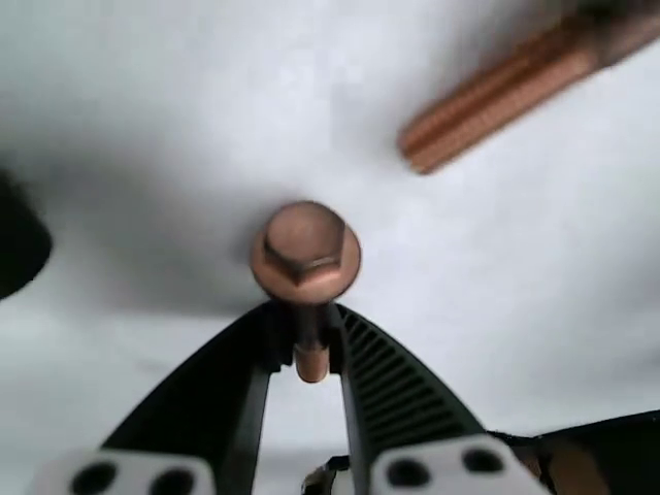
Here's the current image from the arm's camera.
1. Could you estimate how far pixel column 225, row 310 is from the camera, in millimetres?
Roughly 125 mm.
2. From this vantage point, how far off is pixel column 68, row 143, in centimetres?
The camera is 7.9 cm from pixel column 68, row 143.
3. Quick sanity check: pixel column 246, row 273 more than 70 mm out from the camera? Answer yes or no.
yes
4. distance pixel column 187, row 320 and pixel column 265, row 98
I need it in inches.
Roughly 2.8 in.
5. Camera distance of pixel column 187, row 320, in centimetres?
Somewhere near 12.6 cm.
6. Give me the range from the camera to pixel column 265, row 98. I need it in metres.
0.077 m, roughly.
